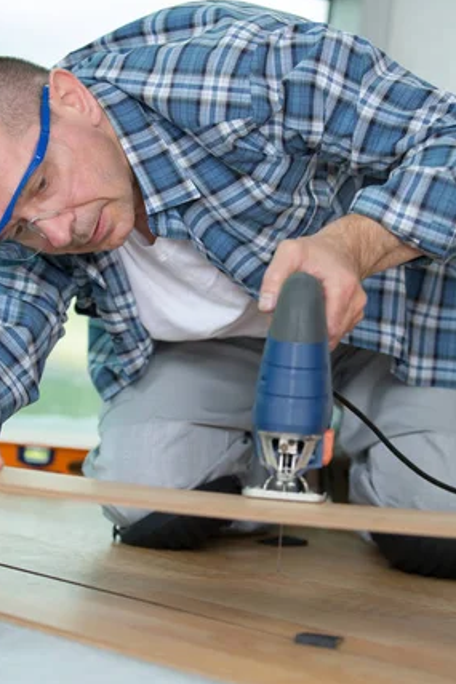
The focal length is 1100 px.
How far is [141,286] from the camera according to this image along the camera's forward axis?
2118 mm

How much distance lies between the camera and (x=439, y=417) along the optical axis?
2134mm

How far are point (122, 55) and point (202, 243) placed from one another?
1.20ft

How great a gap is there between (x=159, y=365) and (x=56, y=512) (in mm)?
517

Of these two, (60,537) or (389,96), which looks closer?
(389,96)

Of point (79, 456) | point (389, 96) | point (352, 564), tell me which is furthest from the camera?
point (79, 456)

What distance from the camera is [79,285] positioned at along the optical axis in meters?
2.15

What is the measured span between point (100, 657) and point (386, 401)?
44.5 inches

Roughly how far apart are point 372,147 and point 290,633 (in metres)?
0.80

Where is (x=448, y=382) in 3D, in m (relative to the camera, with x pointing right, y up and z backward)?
(0.43, -0.08, -2.15)

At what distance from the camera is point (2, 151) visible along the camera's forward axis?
1.68 metres

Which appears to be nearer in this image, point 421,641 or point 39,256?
point 421,641

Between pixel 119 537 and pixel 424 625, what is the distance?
0.83 metres

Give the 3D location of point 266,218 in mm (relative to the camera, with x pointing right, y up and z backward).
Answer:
(68, 219, -1942)

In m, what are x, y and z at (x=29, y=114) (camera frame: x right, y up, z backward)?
(-0.31, 0.36, -1.73)

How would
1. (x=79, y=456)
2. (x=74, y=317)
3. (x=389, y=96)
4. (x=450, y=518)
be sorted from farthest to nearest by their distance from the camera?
(x=74, y=317), (x=79, y=456), (x=389, y=96), (x=450, y=518)

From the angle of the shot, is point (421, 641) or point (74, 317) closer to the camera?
point (421, 641)

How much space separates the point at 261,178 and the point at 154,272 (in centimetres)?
34

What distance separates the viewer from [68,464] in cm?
288

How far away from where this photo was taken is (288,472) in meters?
1.43

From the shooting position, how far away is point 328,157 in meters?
1.91

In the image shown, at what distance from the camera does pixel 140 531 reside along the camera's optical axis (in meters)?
2.13

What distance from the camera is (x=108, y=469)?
2273mm
